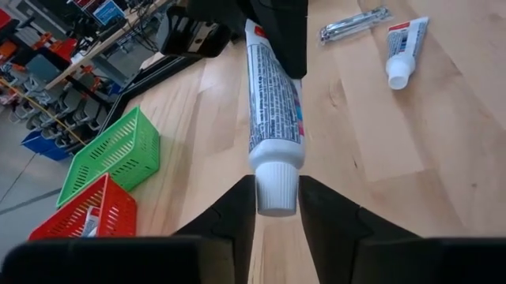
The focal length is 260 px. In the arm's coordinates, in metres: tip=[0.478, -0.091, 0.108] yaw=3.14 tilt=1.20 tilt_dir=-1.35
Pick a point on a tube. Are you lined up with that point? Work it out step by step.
Tube: pixel (277, 128)
Going straight down, the gripper lands at: (278, 188)
Offset right in the image ≈ 0.008 m
Offset up in the image ≈ 0.020 m
Image right, in the arm's axes = (cos(yaw), sin(yaw)) = (cos(3.14), sin(3.14)) = (-1.000, 0.002)
Image up, in the arm's axes = (-sin(yaw), cos(yaw)) = (-0.002, -1.000)
Move = offset right × image right + offset up × image up = 0.008 × (-1.000, 0.002) + 0.020 × (-0.002, -1.000) = (-0.008, -0.020) m
Goal = tip + move = (0.478, -0.091) + (-0.008, -0.020) = (0.470, -0.111) m
Distance to move = √((-0.008)² + (-0.020)²) = 0.022 m
Lined up (within 0.02 m)? 0.022 ≥ 0.02, so no
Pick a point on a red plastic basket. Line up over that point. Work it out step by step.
Red plastic basket: pixel (104, 196)
Going straight down, the gripper lands at: (278, 188)
Offset right in the image ≈ -0.242 m
Offset up in the image ≈ 0.107 m (as if seen from straight overhead; perspective puts the point's pixel below the landing spot)
Image right, in the arm's axes = (cos(yaw), sin(yaw)) = (cos(3.14), sin(3.14)) = (-1.000, 0.002)
Image up, in the arm's axes = (-sin(yaw), cos(yaw)) = (-0.002, -1.000)
Move = offset right × image right + offset up × image up = -0.242 × (-1.000, 0.002) + 0.107 × (-0.002, -1.000) = (0.242, -0.107) m
Goal = tip + move = (0.478, -0.091) + (0.242, -0.107) = (0.720, -0.198) m
Distance to move = √(0.242² + (-0.107)²) = 0.265 m
Lined up already (within 0.02 m)? 0.265 ≥ 0.02, so no
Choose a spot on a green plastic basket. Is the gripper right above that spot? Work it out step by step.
Green plastic basket: pixel (134, 164)
Going straight down, the gripper lands at: (278, 188)
Offset right in the image ≈ -0.238 m
Offset up in the image ≈ 0.166 m
Image right, in the arm's axes = (cos(yaw), sin(yaw)) = (cos(3.14), sin(3.14)) = (-1.000, 0.002)
Image up, in the arm's axes = (-sin(yaw), cos(yaw)) = (-0.002, -1.000)
Move = offset right × image right + offset up × image up = -0.238 × (-1.000, 0.002) + 0.166 × (-0.002, -1.000) = (0.238, -0.166) m
Goal = tip + move = (0.478, -0.091) + (0.238, -0.166) = (0.716, -0.257) m
Distance to move = √(0.238² + (-0.166)²) = 0.290 m
Lined up (within 0.02 m)? 0.290 ≥ 0.02, so no
